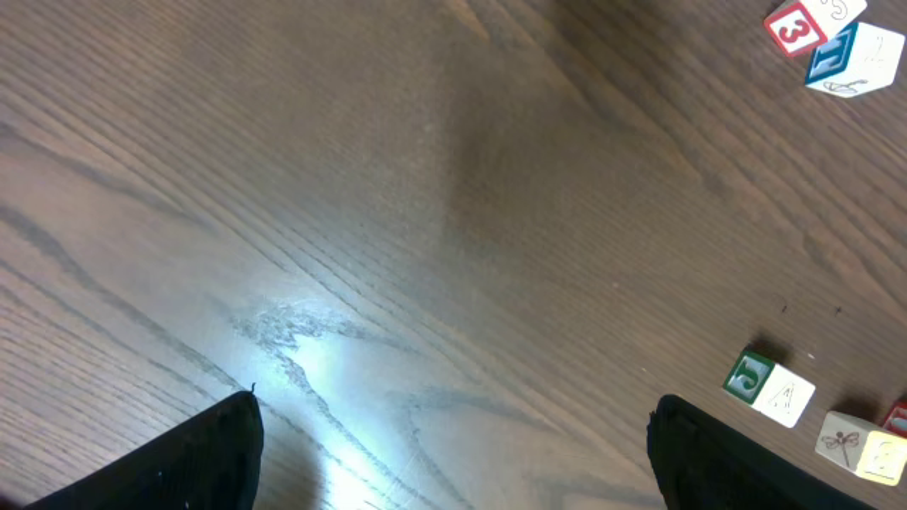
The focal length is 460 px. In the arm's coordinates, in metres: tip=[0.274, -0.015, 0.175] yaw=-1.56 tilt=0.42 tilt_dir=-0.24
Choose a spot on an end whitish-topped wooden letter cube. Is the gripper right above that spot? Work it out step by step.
End whitish-topped wooden letter cube: at (775, 391)
Where the gripper would land: (423, 295)
Offset right in the image ~ 0.206 m
Offset up in the image ~ -0.054 m
Image right, in the arm's axes = (cos(yaw), sin(yaw)) = (cos(-1.56), sin(-1.56)) = (0.011, -1.000)
Image up, in the arm's axes = (-sin(yaw), cos(yaw)) = (1.000, 0.011)
Move = offset right * image right + offset up * image up = 0.206 * (0.011, -1.000) + (-0.054) * (1.000, 0.011) = (-0.052, -0.207) m
Goal = tip + move = (0.274, -0.015) + (-0.052, -0.207) = (0.222, -0.222) m
Length of the move = sqrt((-0.052)**2 + (-0.207)**2) = 0.213 m
Lined up (within 0.02 m)? 0.213 >= 0.02, so no
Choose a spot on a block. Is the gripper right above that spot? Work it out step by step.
Block: at (855, 63)
Where the gripper would land: (423, 295)
Offset right in the image ~ 0.242 m
Offset up in the image ~ 0.136 m
Image right, in the arm's axes = (cos(yaw), sin(yaw)) = (cos(-1.56), sin(-1.56)) = (0.011, -1.000)
Image up, in the arm's axes = (-sin(yaw), cos(yaw)) = (1.000, 0.011)
Move = offset right * image right + offset up * image up = 0.242 * (0.011, -1.000) + 0.136 * (1.000, 0.011) = (0.139, -0.241) m
Goal = tip + move = (0.274, -0.015) + (0.139, -0.241) = (0.413, -0.256) m
Length of the move = sqrt(0.139**2 + (-0.241)**2) = 0.278 m
Lined up (within 0.02 m)? 0.278 >= 0.02, so no
